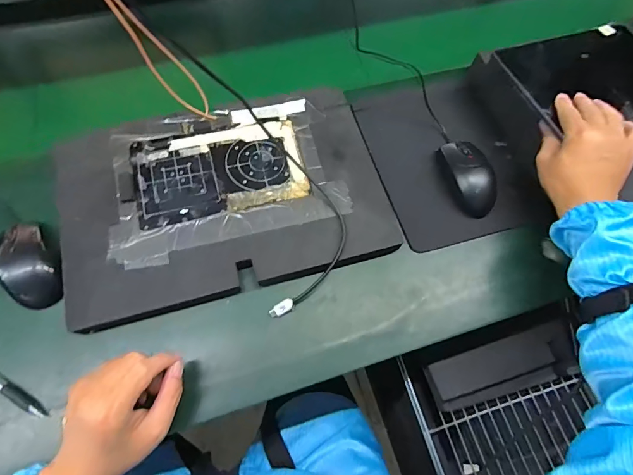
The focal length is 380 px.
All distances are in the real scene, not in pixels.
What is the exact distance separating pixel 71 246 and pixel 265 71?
17.77 inches

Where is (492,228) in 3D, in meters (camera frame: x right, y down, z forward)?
(0.228, -0.012, 0.488)

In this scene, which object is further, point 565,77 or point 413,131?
point 565,77

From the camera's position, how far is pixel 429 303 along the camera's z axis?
458 millimetres

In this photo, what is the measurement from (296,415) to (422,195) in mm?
404

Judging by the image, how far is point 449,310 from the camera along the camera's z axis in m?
0.455

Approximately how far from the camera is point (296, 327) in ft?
1.427

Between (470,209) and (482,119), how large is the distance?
0.173m

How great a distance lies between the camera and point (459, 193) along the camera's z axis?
1.652 feet

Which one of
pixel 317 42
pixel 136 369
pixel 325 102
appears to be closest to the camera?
pixel 136 369

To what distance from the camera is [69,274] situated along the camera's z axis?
0.408 meters

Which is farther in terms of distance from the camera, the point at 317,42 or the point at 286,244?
the point at 317,42

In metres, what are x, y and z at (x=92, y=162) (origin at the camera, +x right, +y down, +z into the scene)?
(-0.274, -0.091, 0.457)

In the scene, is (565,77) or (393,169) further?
(565,77)

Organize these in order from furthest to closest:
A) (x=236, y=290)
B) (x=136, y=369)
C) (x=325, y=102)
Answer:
(x=325, y=102) → (x=236, y=290) → (x=136, y=369)

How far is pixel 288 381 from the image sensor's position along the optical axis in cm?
41.4

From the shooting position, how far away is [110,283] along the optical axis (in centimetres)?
41.2

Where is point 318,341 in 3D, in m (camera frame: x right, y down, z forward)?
(0.002, 0.120, 0.431)

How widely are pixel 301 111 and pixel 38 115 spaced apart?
368 millimetres

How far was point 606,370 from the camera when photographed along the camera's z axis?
35.0cm

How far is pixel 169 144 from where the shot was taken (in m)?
0.483

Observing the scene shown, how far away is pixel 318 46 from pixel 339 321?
1.490 ft

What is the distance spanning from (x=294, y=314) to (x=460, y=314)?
199mm
